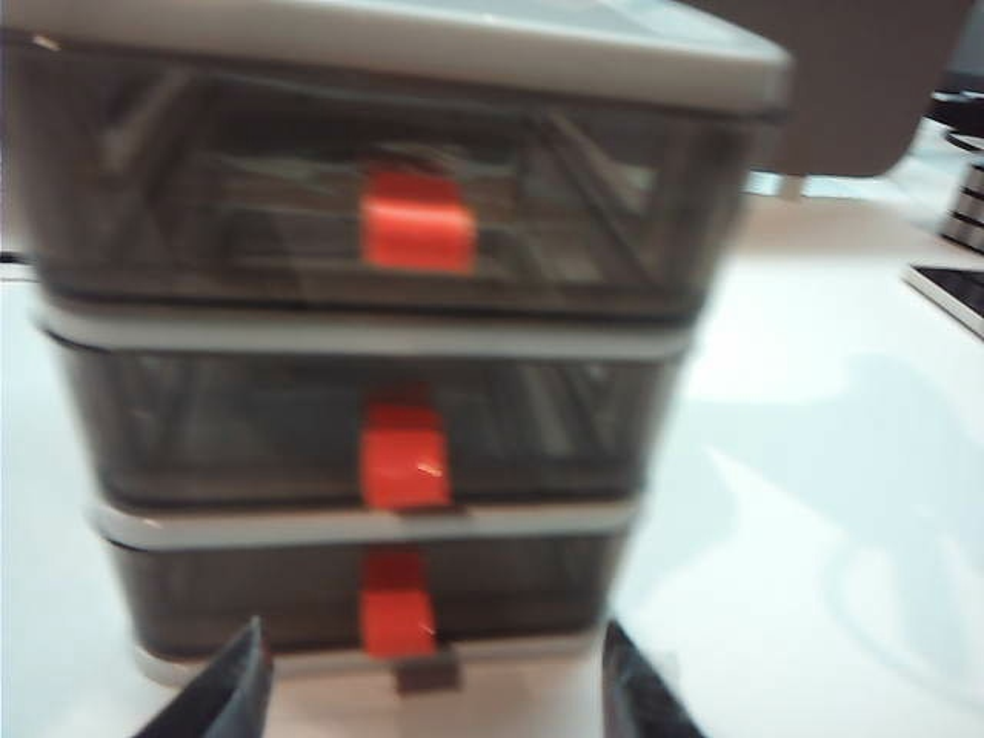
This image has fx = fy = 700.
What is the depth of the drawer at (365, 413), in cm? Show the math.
Physical span ≈ 12.1 cm
Edge pixels: (80, 412), (659, 416)
Apparent span = √((659 − 80)² + (416 − 412)²) = 579 px
Distance from the camera = focal length × physical span ÷ apparent span = 700 × 12.1 ÷ 579 = 14.6 cm
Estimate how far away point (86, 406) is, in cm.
13.6
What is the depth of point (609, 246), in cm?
13.1
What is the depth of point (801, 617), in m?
0.22
